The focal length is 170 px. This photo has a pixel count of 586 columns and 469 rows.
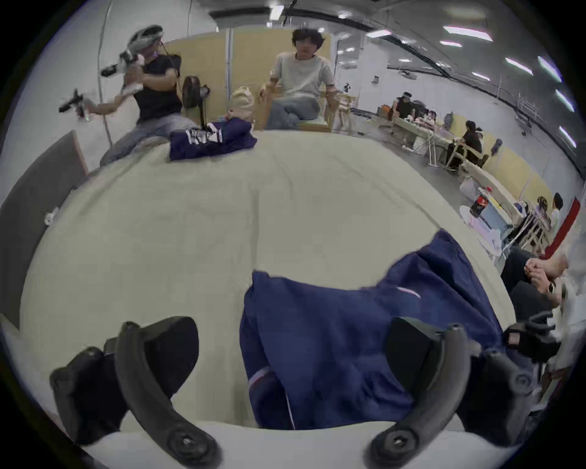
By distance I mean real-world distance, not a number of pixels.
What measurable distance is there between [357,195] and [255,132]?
64.4 centimetres

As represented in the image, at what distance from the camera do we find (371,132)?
3119 mm

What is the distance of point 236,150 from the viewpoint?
56.9 cm

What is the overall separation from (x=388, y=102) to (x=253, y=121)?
7649 millimetres

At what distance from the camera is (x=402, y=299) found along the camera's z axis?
21.0cm

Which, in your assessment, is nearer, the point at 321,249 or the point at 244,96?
the point at 321,249

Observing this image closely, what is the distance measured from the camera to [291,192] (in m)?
0.409

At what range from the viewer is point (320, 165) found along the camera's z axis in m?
0.532

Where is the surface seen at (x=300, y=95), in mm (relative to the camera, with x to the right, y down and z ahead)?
(56, -1061, 1035)

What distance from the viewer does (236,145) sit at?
0.559 m

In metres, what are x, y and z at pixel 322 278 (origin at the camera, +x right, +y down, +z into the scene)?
(0.046, 0.068, 0.264)

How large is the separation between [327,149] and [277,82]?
3.300 feet

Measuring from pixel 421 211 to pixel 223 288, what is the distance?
0.538 meters

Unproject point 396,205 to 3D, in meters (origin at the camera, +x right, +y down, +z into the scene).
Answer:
(0.283, -0.081, 0.420)

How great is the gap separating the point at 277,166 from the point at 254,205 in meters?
0.202

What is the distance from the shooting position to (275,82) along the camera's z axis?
1056mm

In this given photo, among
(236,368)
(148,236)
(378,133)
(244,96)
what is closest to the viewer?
(236,368)

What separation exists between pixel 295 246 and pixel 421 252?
0.254 meters

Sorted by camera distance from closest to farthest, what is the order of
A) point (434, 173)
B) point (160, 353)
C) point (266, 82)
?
point (160, 353) → point (266, 82) → point (434, 173)

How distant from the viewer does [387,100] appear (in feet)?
17.303

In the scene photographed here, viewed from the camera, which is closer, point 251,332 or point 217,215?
point 251,332

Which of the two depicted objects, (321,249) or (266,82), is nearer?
(321,249)

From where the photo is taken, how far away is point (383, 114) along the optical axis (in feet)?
18.980
